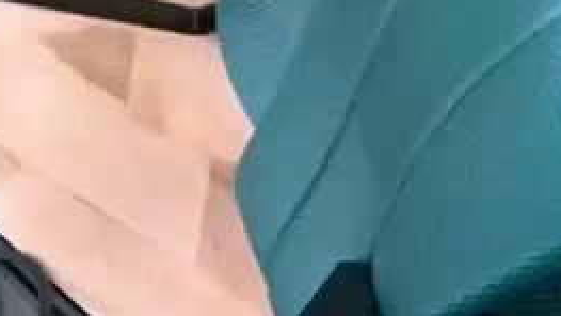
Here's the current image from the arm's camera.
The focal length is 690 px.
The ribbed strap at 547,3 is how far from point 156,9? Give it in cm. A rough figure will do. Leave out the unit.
19

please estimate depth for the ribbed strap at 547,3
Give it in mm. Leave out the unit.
87

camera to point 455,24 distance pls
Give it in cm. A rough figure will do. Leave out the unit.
10

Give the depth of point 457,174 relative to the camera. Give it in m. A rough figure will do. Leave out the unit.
0.09

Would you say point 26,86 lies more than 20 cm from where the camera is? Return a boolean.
true

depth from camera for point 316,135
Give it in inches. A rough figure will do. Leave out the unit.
5

